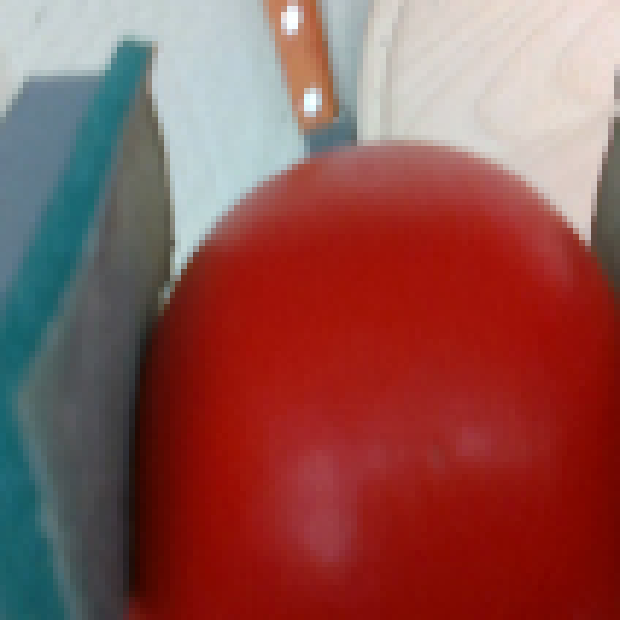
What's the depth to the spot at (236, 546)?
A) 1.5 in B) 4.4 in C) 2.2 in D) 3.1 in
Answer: C)
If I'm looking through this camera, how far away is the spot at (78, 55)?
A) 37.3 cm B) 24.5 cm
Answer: B)
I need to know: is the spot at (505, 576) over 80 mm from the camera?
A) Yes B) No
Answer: B)
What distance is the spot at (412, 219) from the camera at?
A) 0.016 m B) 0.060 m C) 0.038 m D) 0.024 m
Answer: B)
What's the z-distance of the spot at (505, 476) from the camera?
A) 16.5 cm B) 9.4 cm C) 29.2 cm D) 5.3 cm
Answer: D)
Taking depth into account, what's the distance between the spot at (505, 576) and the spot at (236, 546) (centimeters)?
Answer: 2.0 cm
